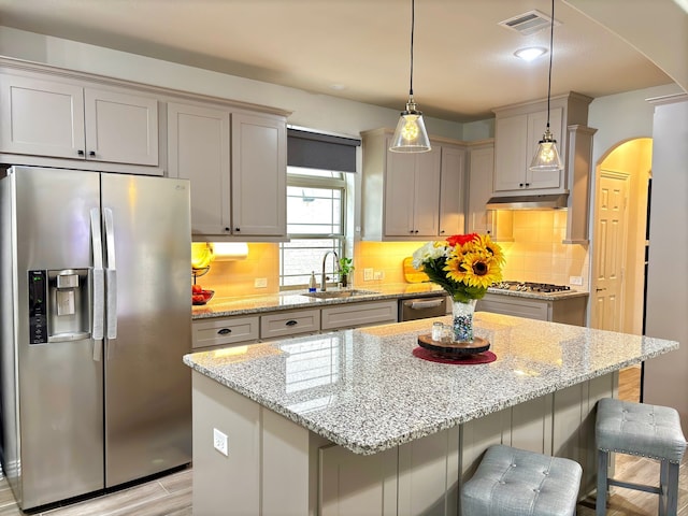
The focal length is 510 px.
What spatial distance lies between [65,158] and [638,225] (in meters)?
5.51

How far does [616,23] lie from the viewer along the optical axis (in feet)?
7.33

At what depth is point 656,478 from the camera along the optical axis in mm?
3055

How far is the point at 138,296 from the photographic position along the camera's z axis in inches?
115

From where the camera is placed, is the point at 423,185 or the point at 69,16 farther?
the point at 423,185

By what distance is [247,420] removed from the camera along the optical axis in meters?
1.86

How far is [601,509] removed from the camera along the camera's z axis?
2.42 metres

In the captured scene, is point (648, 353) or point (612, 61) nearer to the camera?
point (648, 353)

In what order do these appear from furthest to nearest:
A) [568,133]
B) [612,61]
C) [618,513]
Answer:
[568,133]
[612,61]
[618,513]

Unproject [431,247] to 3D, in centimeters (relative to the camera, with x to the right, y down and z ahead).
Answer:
(38, -4, 222)

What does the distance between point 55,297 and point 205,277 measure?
140cm

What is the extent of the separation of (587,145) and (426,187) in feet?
4.94

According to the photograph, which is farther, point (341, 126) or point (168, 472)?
point (341, 126)

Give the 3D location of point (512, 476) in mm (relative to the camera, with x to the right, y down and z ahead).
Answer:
(597, 776, 1810)

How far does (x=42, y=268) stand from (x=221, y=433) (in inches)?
54.2

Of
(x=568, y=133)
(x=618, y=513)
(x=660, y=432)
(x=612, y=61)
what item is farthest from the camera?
(x=568, y=133)

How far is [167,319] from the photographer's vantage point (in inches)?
119

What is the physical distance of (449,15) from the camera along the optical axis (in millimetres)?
2869

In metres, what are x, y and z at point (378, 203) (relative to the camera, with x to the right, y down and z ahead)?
(0.33, -0.51, 4.77)

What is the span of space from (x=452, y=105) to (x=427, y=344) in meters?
3.34

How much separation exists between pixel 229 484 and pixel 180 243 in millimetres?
1544

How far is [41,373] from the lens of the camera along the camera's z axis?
2.65 m

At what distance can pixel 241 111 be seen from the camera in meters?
3.76
